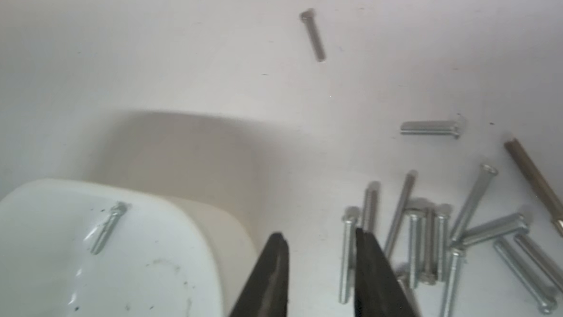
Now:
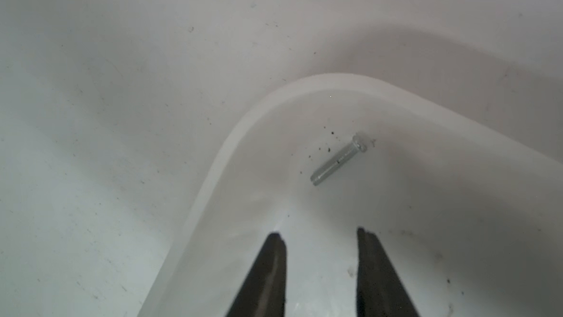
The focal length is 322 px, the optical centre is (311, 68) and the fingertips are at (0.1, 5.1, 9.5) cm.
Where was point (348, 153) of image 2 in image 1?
[112, 221]
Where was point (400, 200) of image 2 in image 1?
[151, 239]
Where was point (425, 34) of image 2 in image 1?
[152, 113]
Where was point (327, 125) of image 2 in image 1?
[93, 207]
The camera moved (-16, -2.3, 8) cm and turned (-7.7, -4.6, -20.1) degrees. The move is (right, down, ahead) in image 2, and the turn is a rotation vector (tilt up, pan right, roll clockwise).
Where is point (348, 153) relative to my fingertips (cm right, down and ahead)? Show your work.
Match in image 1: (112, 221)
Lens distortion: small
Without the rotation = (112, 221) rotated by (7.7, 4.6, 20.1) degrees = (123, 100)
Parallax in x = 123 − 348 = -225 px
Pixels from centre = 123 − 311 = -188 px
Depth = (focal length × move right − pixels from centre × move ahead) ÷ parallax = (322 × (-16) − (-188) × 8) ÷ (-225) = (-5152 − (-1504)) ÷ (-225) = -3648 ÷ (-225) = 16.2 cm
Right of the camera ≈ 1.9 cm
Down from the camera ≈ 4.0 cm
Offset = (right, down, depth) − fingertips = (1.9, 4.0, 16.2) − (0.1, 5.1, 9.5) = (1.8, -1.1, 6.7) cm
Would the fingertips close on that exact spot? no
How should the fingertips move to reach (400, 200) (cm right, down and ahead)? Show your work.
Match in image 1: (151, 239)
Lens distortion: small
Without the rotation = (151, 239) rotated by (7.7, 4.6, 20.1) degrees = (151, 128)
Parallax in x = 151 − 400 = -249 px
Pixels from centre = 151 − 311 = -160 px
Depth = (focal length × move right − pixels from centre × move ahead) ÷ parallax = (322 × (-16) − (-160) × 8) ÷ (-249) = (-5152 − (-1280)) ÷ (-249) = -3872 ÷ (-249) = 15.6 cm
Right of the camera ≈ 4.3 cm
Down from the camera ≈ 5.9 cm
Offset = (right, down, depth) − fingertips = (4.3, 5.9, 15.6) − (0.1, 5.1, 9.5) = (4.2, 0.8, 6.1) cm
Would the fingertips close on that exact spot? no
